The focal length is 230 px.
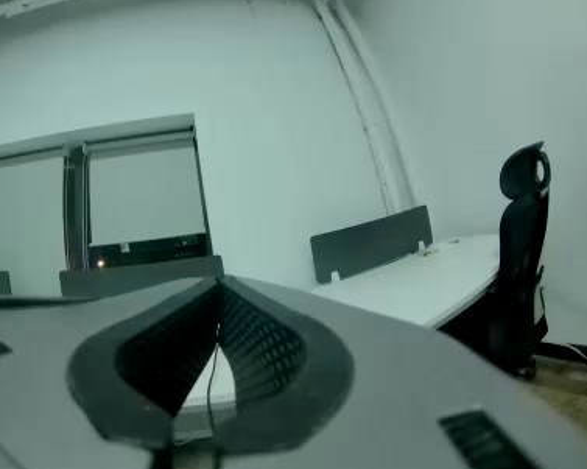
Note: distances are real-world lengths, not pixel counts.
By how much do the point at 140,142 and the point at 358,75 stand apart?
154.8cm

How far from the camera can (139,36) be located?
3.097 feet

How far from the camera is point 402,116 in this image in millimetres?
1496

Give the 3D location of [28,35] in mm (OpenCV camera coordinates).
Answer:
(-1887, -1381, 591)

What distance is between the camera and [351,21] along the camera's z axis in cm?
145.3

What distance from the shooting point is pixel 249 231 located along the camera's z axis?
47.62 inches

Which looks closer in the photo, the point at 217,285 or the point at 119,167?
the point at 217,285

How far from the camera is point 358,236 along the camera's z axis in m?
1.283

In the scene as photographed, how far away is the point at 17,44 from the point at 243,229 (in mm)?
2216

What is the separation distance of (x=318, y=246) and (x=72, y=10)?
2439 mm

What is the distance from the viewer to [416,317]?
0.745 metres

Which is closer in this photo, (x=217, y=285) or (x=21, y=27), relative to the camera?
(x=217, y=285)

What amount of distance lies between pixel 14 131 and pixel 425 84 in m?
2.607

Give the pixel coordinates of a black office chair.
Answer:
(522,236)

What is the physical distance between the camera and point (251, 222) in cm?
121.3

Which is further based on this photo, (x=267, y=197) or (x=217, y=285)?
(x=267, y=197)

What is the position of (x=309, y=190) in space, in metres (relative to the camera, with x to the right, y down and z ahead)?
(0.091, -0.236, 1.331)

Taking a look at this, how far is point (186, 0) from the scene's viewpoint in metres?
1.046
